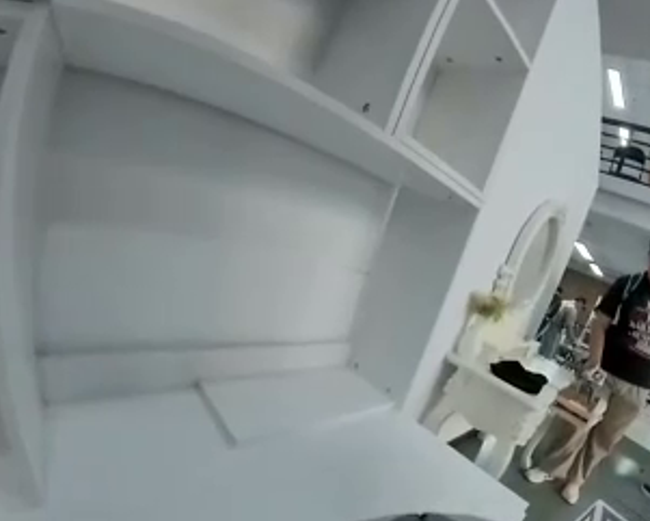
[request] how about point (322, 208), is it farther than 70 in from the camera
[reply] no
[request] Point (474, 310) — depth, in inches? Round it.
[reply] about 49 in
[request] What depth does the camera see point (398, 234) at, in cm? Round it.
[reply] about 79 cm
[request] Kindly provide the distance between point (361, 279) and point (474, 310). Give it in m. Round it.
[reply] about 0.66 m
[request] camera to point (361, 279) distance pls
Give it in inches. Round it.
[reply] about 33 in
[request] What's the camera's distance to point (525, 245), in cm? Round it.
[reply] about 128 cm
